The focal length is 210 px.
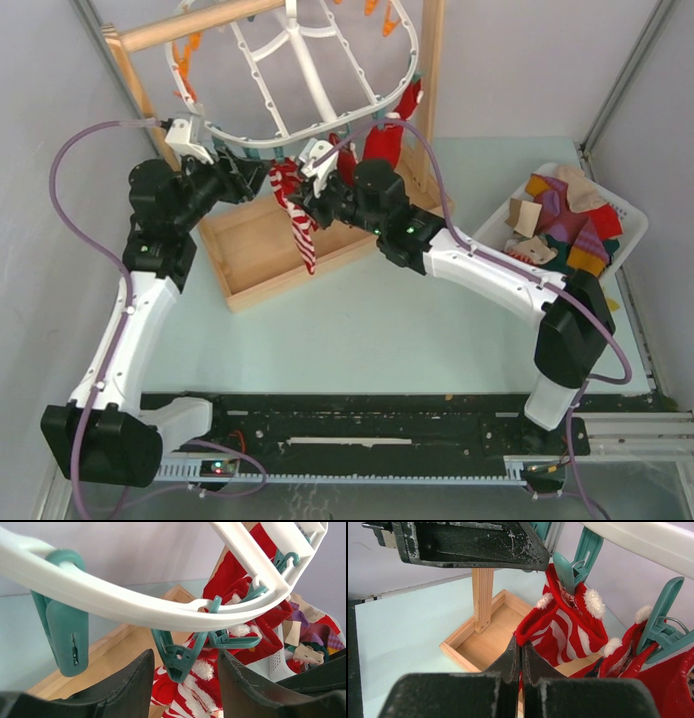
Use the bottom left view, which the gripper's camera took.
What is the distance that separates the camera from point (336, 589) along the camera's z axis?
2.411 feet

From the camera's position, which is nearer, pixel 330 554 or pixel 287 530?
pixel 287 530

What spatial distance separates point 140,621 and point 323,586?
89.8 centimetres

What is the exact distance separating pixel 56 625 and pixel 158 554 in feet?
1.828

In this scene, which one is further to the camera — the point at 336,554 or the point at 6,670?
the point at 336,554

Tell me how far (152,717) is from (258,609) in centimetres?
38.7

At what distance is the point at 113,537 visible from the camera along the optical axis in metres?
0.527

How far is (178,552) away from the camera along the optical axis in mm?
655

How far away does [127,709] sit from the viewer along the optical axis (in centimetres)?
8.1

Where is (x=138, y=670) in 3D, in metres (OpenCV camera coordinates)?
(-0.016, 0.024, 0.103)

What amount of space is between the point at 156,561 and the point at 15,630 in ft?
1.267

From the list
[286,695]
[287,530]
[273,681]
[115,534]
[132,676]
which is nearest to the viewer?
[286,695]

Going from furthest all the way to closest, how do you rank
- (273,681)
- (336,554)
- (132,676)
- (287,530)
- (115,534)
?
(336,554) > (273,681) > (115,534) > (287,530) > (132,676)

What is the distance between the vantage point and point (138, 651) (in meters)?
0.534

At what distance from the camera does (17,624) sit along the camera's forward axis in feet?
1.625

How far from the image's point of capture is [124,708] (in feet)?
0.255

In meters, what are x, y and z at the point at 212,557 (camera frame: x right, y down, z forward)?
(0.138, -0.217, 0.741)

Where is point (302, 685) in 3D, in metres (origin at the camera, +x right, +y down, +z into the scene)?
(0.102, 0.051, 0.159)

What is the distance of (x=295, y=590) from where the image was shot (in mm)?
867

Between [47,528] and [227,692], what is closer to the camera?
[227,692]

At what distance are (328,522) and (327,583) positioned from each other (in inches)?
8.34

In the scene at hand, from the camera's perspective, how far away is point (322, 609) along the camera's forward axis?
78.4 centimetres

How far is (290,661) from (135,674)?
0.609 meters
